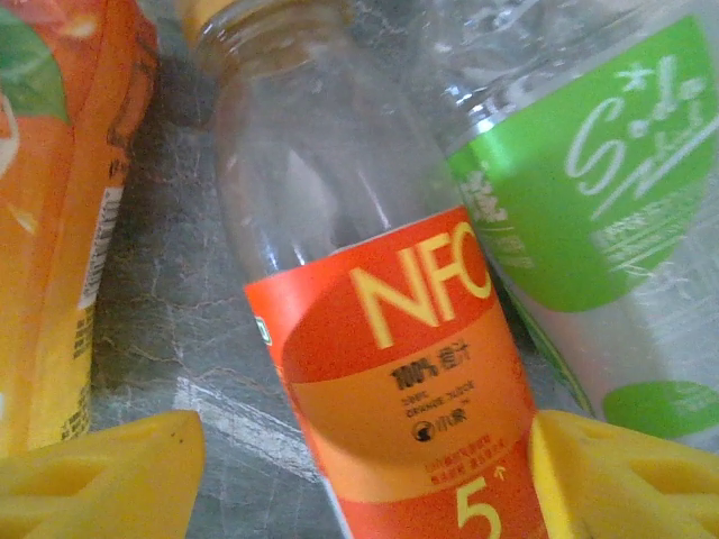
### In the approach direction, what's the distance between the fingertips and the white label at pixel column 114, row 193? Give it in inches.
1.7 in

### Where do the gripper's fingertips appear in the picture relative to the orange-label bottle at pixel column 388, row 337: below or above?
below

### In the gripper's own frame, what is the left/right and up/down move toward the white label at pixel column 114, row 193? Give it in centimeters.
left: 6.6 cm and up: 3.9 cm

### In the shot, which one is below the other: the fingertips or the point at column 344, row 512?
the point at column 344, row 512

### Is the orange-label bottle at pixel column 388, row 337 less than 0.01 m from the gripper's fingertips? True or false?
false

